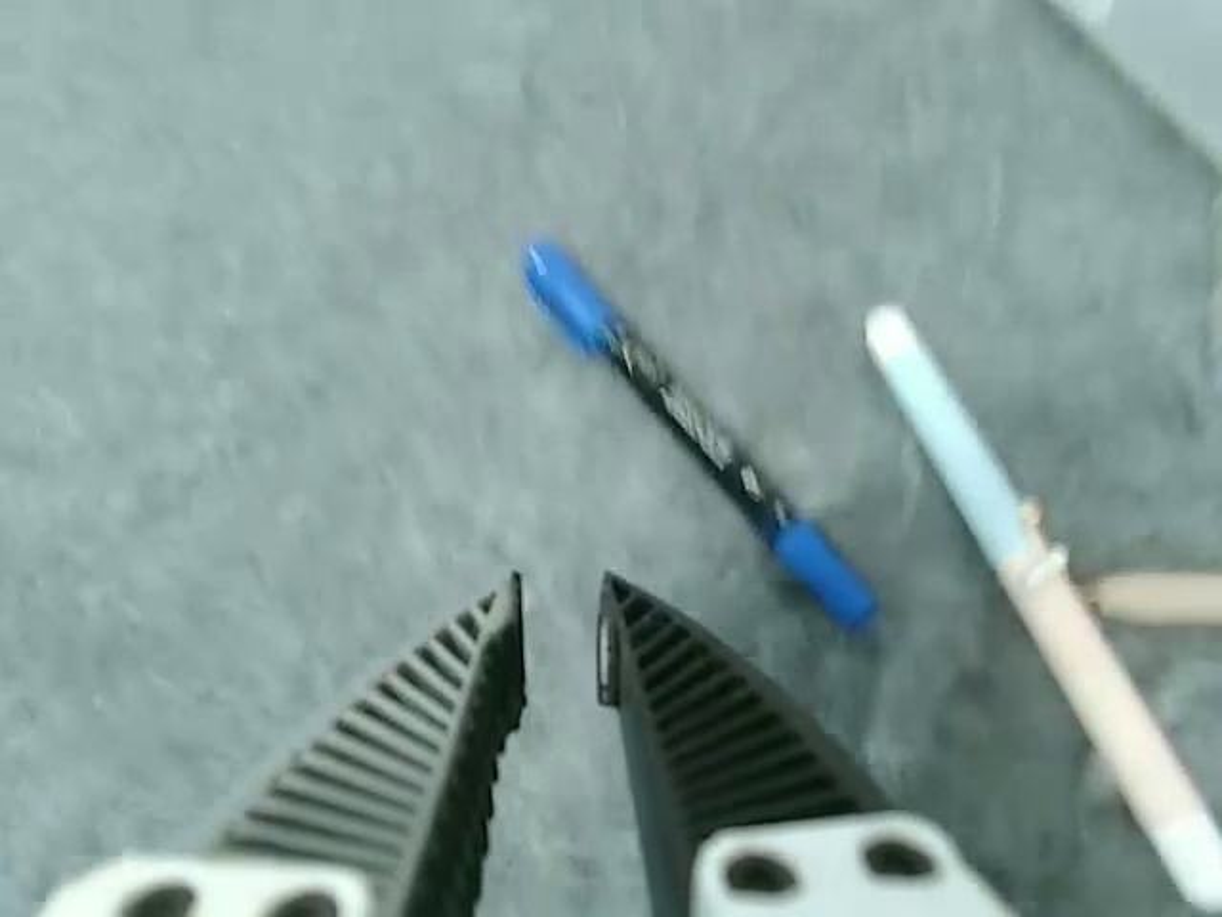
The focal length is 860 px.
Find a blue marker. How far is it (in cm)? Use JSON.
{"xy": [692, 432], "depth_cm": 21.1}
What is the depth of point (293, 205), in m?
0.272
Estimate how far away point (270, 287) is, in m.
0.262
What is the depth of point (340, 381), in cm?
24.4
